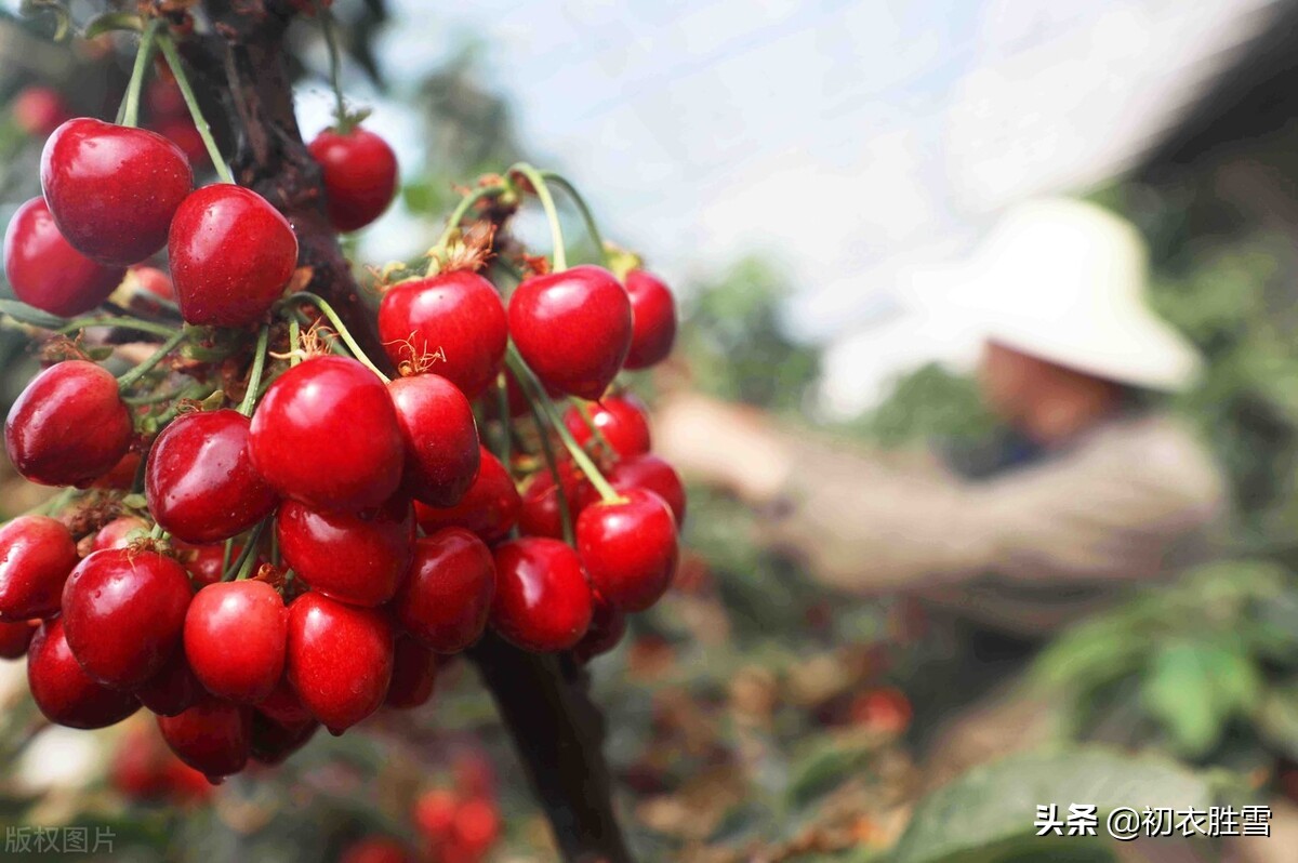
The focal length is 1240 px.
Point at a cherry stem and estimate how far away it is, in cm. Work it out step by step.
Pixel: (194, 108)
Edge pixels: (161, 32), (232, 184)
Span in pixels = √((232 − 161)² + (184 − 32)²) = 168 px
True span ≈ 2.8 cm
Distance = focal length × true span / span in pixels = 1240 × 2.8 / 168 = 20.7 cm
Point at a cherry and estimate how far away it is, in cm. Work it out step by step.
Pixel: (329, 436)
Edge pixels: (275, 379), (387, 499)
Span in pixels = √((387 − 275)² + (499 − 379)²) = 164 px
True span ≈ 2.5 cm
Distance = focal length × true span / span in pixels = 1240 × 2.5 / 164 = 18.9 cm
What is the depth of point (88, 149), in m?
0.201
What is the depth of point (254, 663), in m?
0.196
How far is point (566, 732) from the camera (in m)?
0.235
